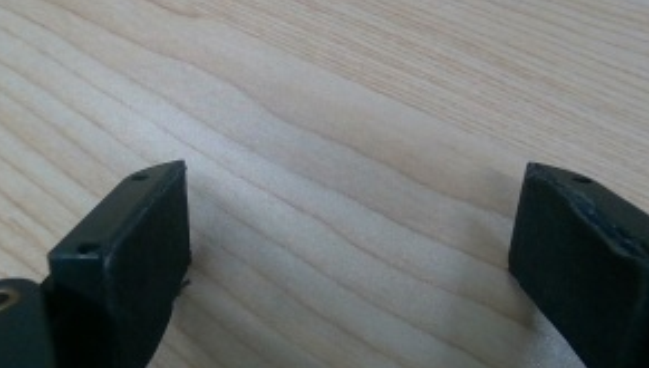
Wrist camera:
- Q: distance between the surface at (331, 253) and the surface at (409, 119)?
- 41 mm
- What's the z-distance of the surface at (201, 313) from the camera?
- 101 mm
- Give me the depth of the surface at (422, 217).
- 113 mm
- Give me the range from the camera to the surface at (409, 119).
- 125 mm
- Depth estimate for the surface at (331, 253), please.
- 108 mm
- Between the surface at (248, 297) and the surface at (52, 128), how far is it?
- 68 mm
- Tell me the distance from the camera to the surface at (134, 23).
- 136 mm
